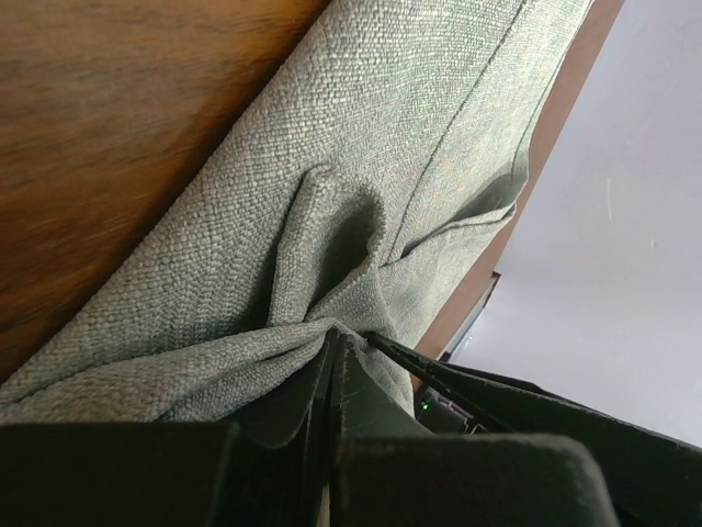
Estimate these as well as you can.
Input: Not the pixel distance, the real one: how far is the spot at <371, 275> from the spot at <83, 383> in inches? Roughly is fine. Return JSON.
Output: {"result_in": 4}
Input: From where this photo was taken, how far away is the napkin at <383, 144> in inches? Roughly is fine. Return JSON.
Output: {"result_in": 5}
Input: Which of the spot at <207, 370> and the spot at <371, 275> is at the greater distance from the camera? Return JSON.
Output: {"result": "spot at <371, 275>"}
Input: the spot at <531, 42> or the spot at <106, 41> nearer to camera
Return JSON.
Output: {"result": "spot at <106, 41>"}
